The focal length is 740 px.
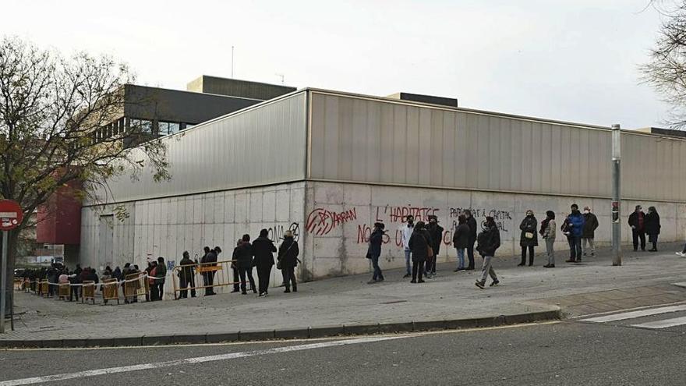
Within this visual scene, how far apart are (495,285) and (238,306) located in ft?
19.8

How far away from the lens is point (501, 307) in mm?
13305

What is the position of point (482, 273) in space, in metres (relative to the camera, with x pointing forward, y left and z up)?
(16.78, -3.19, -1.83)

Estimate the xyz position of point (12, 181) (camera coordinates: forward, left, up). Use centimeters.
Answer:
(2164, 972, 34)

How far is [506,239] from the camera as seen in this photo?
26359mm

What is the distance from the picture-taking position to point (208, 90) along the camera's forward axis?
51344 millimetres

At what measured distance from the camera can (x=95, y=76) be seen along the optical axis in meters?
23.7

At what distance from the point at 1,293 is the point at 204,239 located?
1544 cm

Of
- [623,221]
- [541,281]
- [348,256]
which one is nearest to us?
[541,281]

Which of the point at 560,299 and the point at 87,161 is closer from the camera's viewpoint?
the point at 560,299

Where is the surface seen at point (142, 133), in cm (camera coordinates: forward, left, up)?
(2495, 680, 201)

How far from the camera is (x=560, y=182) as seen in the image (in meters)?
28.4

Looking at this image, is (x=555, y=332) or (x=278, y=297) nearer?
(x=555, y=332)

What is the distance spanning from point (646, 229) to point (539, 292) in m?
12.7

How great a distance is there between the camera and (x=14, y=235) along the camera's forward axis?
22.0 m

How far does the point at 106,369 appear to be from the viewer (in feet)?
30.0

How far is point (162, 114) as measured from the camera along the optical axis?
31.9 metres

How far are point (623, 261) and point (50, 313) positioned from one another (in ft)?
58.0

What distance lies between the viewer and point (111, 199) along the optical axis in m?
41.4

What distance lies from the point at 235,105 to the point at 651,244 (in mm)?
29071

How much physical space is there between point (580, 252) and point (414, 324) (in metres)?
12.2

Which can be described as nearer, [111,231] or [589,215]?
[589,215]

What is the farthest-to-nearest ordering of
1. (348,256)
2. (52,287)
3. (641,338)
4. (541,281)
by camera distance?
(52,287), (348,256), (541,281), (641,338)
